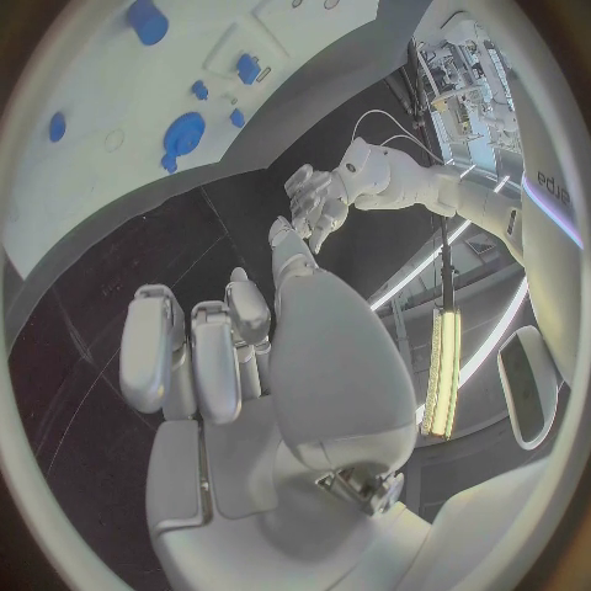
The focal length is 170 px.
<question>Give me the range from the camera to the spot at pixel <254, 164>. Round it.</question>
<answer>Looks like 53 cm.</answer>
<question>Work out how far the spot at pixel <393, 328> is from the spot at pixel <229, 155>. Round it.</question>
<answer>That's roughly 327 cm.</answer>
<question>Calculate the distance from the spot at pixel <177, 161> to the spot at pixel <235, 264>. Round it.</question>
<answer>About 73 cm apart.</answer>
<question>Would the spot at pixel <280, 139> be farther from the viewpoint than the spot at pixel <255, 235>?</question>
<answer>no</answer>
